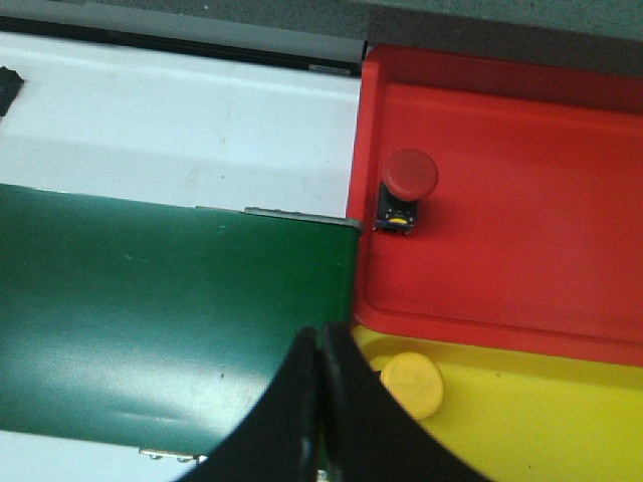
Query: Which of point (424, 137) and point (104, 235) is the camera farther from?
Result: Point (424, 137).
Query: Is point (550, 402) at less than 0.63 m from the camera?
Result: Yep.
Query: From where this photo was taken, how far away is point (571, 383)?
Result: 0.356 m.
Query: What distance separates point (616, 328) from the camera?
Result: 0.373 m.
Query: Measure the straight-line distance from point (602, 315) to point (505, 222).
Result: 0.098 m.
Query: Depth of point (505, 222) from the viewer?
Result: 0.403 m.
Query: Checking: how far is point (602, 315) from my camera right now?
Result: 0.376 m.
